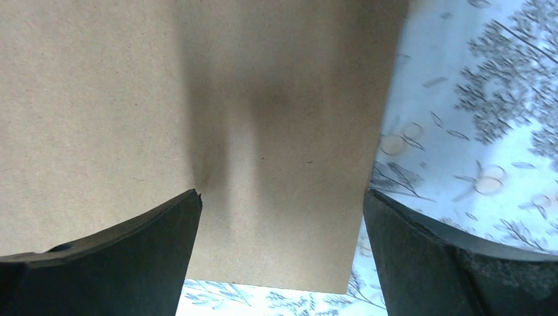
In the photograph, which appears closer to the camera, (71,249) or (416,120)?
(71,249)

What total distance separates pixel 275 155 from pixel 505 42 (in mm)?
108

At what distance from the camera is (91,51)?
15.4cm

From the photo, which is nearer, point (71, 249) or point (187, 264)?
point (71, 249)

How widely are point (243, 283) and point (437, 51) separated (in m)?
0.18

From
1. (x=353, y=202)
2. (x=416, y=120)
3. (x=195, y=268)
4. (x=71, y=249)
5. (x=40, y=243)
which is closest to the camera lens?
(x=71, y=249)

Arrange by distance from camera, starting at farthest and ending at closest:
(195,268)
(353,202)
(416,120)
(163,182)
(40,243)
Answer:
(40,243) > (195,268) > (163,182) > (353,202) > (416,120)

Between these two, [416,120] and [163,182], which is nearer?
[416,120]

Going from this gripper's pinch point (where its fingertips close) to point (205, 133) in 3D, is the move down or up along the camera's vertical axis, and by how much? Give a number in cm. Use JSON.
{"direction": "up", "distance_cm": 3.3}

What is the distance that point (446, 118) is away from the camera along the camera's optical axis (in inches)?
4.91

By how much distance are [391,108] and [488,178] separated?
5.5 centimetres

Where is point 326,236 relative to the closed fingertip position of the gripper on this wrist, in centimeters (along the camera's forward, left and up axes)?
(1.5, -2.7, -2.5)

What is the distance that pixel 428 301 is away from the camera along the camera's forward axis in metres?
0.08

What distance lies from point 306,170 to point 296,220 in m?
0.03

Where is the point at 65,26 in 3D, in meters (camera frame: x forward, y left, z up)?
(0.152, 0.117, 0.073)

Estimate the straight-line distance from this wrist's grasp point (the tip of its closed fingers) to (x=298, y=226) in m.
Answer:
0.03

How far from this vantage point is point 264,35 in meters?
0.13

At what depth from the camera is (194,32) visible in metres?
0.14

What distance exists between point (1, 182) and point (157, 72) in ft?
0.54

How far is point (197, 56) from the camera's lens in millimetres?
141

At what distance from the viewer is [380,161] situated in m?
0.14

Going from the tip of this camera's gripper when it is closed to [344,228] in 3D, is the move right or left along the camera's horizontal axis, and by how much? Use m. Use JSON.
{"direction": "right", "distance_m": 0.036}

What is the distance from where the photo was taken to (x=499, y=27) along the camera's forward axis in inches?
4.25

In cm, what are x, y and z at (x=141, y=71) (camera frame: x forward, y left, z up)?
(15.1, 7.5, 4.8)

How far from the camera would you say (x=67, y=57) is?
0.521 ft

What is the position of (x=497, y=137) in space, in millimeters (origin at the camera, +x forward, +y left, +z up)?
(122, -94, 10)

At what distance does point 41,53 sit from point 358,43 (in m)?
0.18
